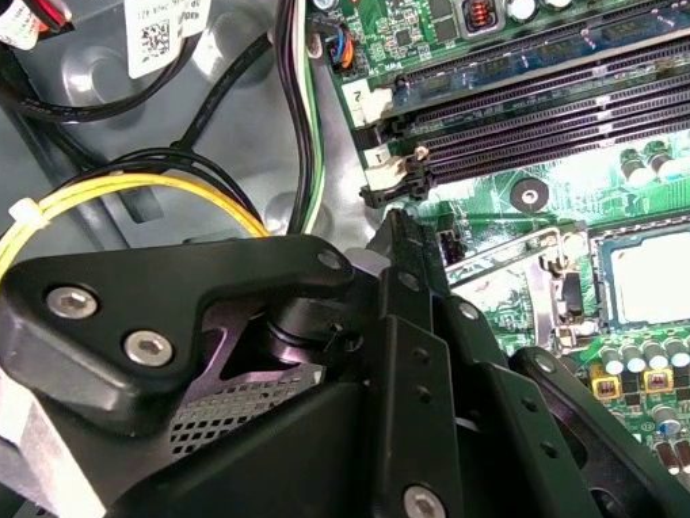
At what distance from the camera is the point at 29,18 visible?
0.114m

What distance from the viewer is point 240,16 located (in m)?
0.168

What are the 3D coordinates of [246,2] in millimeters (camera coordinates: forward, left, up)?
(165, 30, 77)

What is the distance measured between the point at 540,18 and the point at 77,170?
16.9cm

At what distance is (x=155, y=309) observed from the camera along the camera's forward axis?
7.8 centimetres

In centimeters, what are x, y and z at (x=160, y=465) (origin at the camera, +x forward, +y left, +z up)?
(6.9, 2.4, -2.7)

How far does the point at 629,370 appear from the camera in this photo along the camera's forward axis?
198 mm

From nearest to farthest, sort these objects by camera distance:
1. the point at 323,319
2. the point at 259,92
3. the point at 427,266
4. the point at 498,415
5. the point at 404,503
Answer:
the point at 404,503 → the point at 498,415 → the point at 323,319 → the point at 427,266 → the point at 259,92

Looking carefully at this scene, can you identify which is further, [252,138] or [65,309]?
[252,138]

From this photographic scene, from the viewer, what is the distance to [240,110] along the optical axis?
18.5 cm

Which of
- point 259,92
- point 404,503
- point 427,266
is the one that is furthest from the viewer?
point 259,92

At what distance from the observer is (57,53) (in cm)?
18.7

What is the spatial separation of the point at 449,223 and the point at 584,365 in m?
0.081

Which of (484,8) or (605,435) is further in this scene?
(484,8)

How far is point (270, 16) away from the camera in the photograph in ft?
0.544

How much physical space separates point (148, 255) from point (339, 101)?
98mm

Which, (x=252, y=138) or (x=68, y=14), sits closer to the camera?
(x=68, y=14)

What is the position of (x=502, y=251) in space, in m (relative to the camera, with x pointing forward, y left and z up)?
(0.179, -0.053, 0.002)

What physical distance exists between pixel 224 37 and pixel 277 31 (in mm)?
27

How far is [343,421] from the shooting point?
7.9cm

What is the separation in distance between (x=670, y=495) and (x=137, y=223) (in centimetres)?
19.8

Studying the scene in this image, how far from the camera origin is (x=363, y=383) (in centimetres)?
8.8

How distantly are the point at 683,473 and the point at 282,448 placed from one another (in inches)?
8.63
